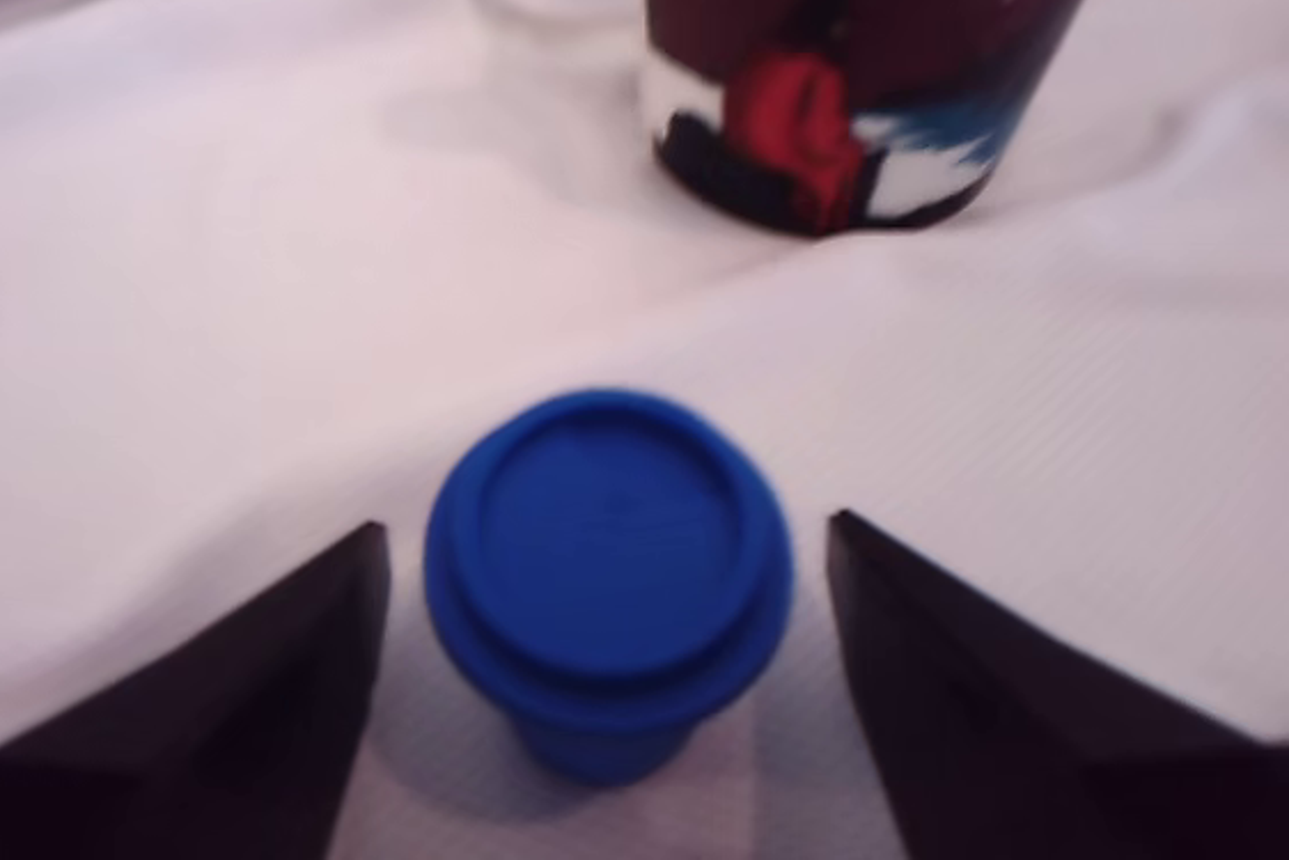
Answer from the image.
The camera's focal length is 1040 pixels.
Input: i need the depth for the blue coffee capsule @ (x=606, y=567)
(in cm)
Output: 10.1cm
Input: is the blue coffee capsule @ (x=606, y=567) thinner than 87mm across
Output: yes
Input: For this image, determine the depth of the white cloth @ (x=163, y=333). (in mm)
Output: 167mm
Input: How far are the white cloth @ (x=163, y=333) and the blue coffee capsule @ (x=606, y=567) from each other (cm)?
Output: 9.7cm
